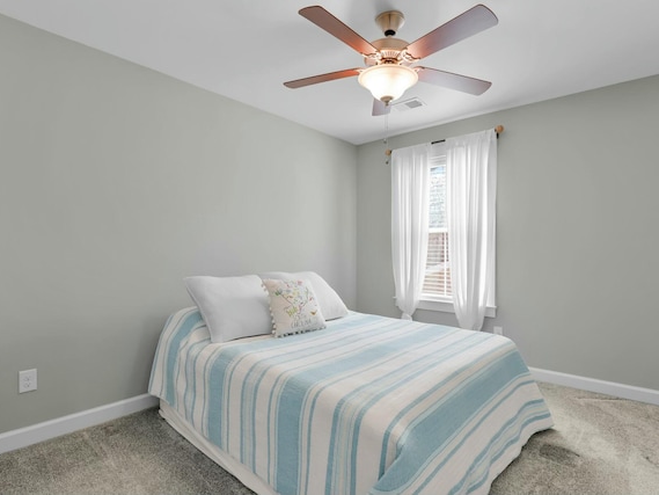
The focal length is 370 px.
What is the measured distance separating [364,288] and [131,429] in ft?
9.02

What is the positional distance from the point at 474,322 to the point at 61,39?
3.81 metres

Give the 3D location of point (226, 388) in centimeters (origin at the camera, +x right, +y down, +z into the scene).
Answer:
(-54, 74, 199)

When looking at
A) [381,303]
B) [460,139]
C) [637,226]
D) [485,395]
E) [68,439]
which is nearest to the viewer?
[485,395]

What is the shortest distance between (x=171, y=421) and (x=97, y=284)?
3.35 feet

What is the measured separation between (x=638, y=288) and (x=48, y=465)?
13.2 feet

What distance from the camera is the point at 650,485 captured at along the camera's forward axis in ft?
5.85

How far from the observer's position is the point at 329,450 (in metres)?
1.45

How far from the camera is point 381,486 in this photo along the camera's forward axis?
1.24 meters

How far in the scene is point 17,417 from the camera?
224 centimetres

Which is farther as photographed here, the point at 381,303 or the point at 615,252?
the point at 381,303

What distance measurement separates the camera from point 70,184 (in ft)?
7.95

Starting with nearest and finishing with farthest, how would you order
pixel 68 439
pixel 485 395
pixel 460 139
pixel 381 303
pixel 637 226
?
pixel 485 395, pixel 68 439, pixel 637 226, pixel 460 139, pixel 381 303

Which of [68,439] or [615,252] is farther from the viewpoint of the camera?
[615,252]

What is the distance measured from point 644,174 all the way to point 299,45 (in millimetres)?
2707

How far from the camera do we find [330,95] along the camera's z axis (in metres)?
3.14

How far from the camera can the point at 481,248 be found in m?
3.48

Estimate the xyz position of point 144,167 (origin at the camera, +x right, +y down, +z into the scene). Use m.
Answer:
(-1.33, -0.58, 2.75)

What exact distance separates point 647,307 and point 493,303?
1125mm

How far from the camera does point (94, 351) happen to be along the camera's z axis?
252cm

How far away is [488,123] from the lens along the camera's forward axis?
3503 mm

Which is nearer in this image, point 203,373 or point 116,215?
point 203,373

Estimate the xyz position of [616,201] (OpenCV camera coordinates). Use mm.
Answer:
(2268, -365, 2859)
